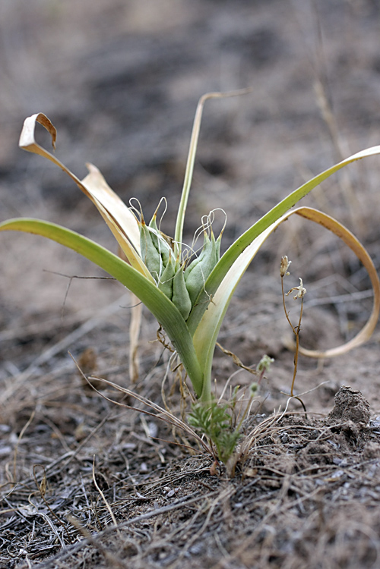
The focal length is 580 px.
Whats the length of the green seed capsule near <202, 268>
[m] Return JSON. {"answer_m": 0.025}
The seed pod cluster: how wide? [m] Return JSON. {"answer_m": 0.031}
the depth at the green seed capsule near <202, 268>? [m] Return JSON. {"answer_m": 0.194}
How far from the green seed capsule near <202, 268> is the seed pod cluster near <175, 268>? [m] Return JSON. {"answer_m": 0.009}
